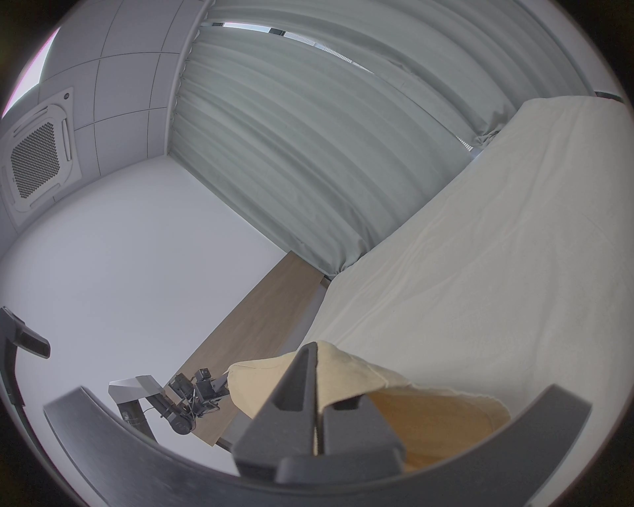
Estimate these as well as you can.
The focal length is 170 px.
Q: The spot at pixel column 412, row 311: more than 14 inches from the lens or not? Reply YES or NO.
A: YES
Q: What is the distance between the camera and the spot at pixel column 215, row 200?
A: 155.5 centimetres.
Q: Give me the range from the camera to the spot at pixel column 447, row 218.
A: Roughly 60.6 centimetres from the viewpoint.
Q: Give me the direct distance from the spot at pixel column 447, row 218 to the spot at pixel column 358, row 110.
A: About 75.9 centimetres, straight-line.
